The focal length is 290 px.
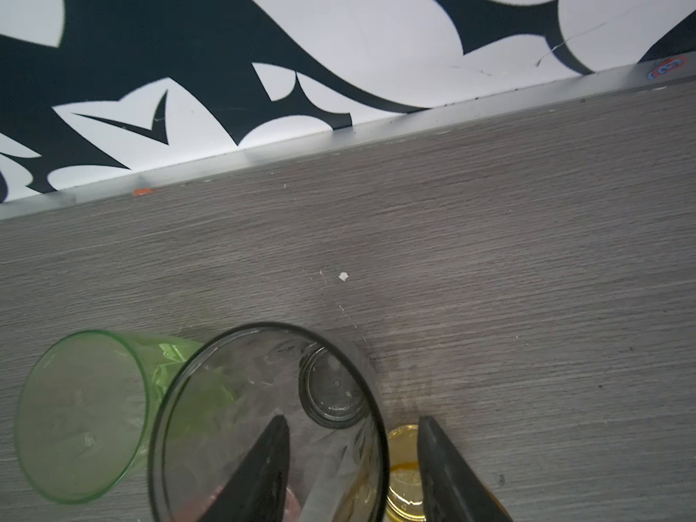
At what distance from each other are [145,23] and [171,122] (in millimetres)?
86

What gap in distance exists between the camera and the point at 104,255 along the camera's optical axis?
11.50 inches

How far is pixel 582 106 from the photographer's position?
0.812 feet

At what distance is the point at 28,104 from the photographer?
0.24 m

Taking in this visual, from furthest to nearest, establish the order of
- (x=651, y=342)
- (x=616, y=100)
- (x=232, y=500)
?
(x=616, y=100) > (x=651, y=342) > (x=232, y=500)

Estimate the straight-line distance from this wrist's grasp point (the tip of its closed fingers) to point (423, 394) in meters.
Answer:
0.14

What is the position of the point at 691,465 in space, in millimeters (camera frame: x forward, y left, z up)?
(185, -227, -126)

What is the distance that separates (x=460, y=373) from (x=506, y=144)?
18.5cm

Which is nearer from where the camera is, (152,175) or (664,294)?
(664,294)

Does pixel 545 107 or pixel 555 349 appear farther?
pixel 545 107

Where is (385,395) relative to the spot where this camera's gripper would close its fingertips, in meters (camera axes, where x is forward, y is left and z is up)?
(0.130, -0.027, -0.046)

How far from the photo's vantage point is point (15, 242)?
1.029 feet

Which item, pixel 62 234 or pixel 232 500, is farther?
pixel 62 234

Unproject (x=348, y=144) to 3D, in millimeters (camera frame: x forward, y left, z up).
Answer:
(280, 0, 105)

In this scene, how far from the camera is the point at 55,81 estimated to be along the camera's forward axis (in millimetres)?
221

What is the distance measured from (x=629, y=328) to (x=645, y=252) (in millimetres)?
56

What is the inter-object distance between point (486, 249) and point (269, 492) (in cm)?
21.9

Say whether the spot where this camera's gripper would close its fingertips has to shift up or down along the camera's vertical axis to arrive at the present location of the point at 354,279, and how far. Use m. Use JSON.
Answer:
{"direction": "up", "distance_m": 0.036}

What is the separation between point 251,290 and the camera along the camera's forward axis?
260mm

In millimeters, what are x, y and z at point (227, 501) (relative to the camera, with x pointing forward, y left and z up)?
(61, 25, -47)

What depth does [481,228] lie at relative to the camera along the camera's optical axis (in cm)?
23.9

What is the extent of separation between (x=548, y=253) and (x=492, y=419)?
0.416ft

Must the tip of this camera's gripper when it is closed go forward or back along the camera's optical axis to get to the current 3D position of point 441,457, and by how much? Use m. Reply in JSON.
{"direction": "back", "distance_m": 0.022}

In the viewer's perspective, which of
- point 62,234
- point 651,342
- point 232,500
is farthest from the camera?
point 62,234

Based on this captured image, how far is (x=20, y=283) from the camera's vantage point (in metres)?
0.30

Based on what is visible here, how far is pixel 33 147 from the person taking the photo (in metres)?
0.28

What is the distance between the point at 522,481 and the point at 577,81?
0.31 metres
